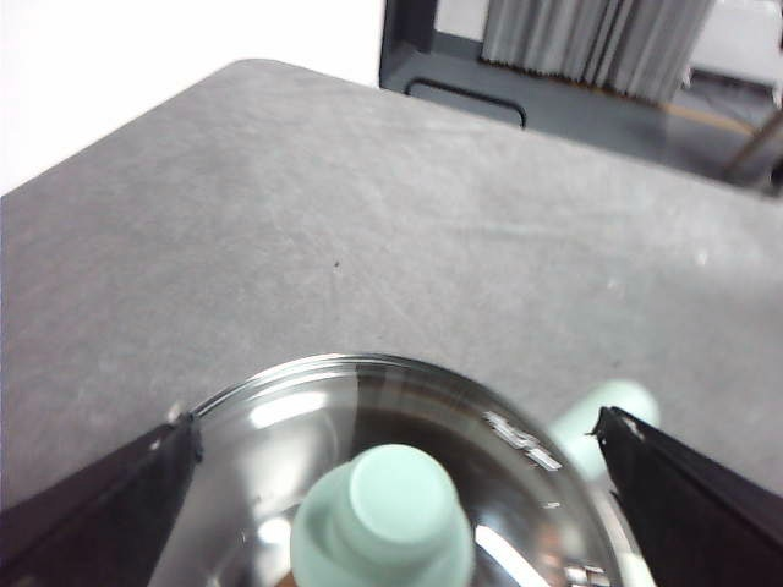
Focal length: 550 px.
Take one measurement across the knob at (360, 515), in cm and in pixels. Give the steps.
True span ≈ 4.7 cm
Opposite edges: (295, 515), (466, 515)
Apparent span = 466 − 295 = 171 px
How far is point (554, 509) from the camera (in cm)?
18.6
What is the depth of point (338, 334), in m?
0.424
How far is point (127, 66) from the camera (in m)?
0.576
